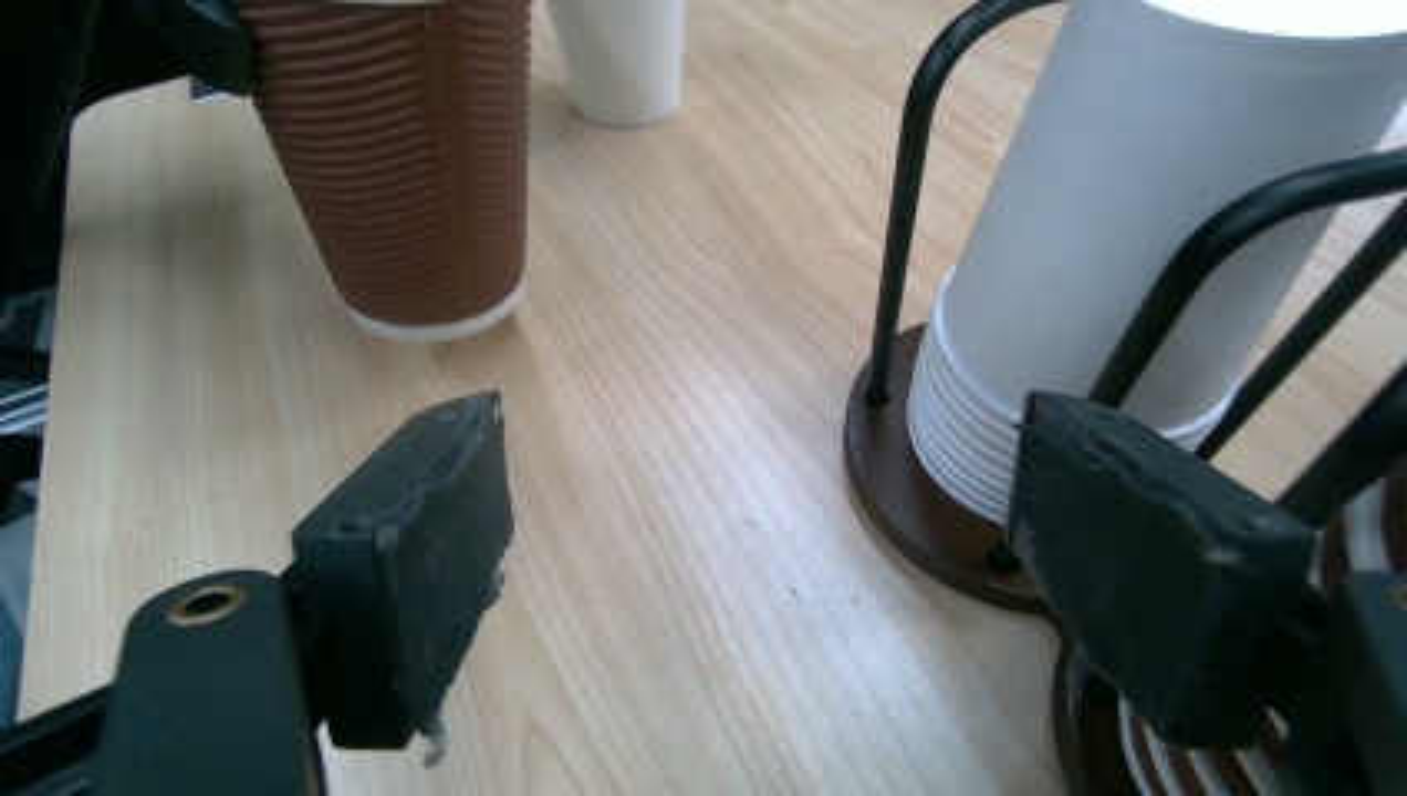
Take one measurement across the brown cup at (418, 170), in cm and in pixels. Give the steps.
Physical span ≈ 6.6 cm
Edge pixels: (287, 170), (525, 170)
Apparent span = 525 − 287 = 238 px
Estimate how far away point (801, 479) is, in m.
0.23
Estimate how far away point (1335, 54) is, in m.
0.10
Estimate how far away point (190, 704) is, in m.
0.05
